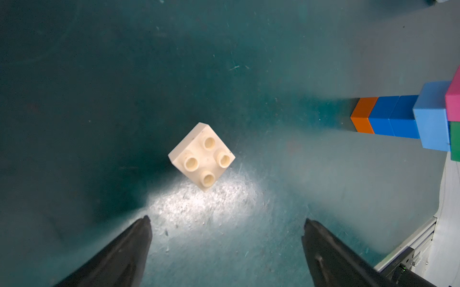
**Before approaching the cream brick at pixel (201, 156), how far must I move horizontally and vertically to be lined up in mm? Write numbers in words.**
left seventeen millimetres; up thirty-three millimetres

**Find the distance between the cream brick at pixel (201, 156) and the camera. Report lengths in mm. Write numbers in words.**
one hundred two millimetres

